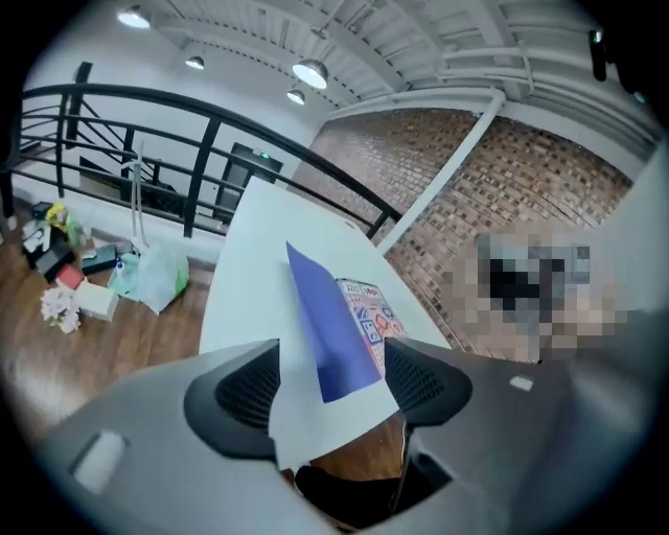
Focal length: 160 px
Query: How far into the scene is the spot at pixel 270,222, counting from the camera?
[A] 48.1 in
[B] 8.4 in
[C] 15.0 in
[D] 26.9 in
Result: [C]
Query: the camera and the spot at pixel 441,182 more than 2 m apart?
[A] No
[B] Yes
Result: [A]
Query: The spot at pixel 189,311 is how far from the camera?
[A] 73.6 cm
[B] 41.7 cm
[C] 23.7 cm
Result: [A]
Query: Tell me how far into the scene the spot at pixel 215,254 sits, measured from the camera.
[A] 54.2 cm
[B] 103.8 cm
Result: [B]
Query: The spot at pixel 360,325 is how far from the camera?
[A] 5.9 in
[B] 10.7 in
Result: [B]
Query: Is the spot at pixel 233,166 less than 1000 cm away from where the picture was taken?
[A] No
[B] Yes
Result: [B]
